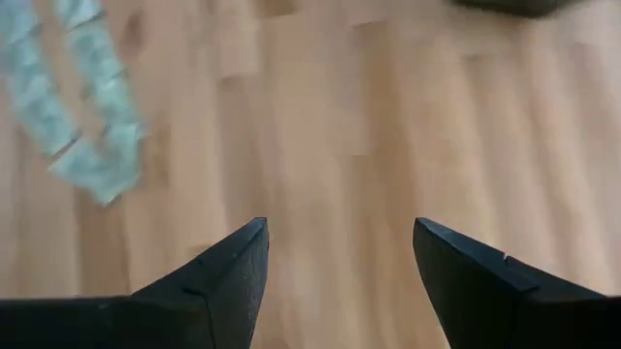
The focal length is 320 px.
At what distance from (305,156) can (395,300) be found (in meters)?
0.14

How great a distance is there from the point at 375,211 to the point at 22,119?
1.072 ft

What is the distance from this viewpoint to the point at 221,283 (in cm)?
6.6

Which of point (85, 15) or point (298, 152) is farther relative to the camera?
point (85, 15)

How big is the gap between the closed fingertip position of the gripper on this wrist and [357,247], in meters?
0.16

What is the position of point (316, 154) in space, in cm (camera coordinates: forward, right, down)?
(27.1, 0.0, -1.7)

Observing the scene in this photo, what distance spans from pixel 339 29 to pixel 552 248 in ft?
0.85

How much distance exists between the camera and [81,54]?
0.29 m

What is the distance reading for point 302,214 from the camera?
0.27 meters

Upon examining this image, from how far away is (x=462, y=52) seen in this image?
27.7 centimetres

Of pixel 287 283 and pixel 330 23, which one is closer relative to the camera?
pixel 287 283

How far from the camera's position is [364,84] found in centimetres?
27.6

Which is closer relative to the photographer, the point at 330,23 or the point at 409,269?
the point at 409,269

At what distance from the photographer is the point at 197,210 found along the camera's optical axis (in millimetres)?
270

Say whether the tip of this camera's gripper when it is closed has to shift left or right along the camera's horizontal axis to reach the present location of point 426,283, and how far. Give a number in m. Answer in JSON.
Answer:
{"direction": "right", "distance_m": 0.023}

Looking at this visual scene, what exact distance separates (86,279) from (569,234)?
1.331ft

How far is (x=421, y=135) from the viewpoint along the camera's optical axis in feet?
0.89

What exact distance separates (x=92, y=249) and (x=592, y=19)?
1.573 ft

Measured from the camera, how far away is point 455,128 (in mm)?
270

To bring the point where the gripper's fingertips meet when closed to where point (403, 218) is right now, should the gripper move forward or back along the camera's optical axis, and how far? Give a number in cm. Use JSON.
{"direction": "forward", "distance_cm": 15.4}

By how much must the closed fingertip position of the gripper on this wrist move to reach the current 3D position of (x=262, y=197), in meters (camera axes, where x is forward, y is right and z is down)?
(0.160, -0.056, 0.000)

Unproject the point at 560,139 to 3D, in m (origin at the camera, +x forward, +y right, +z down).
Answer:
(0.266, 0.207, -0.030)

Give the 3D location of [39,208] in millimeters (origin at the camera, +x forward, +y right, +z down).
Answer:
(275, -244, 30)

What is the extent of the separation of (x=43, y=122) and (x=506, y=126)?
0.41 meters

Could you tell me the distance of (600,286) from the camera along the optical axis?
0.25m
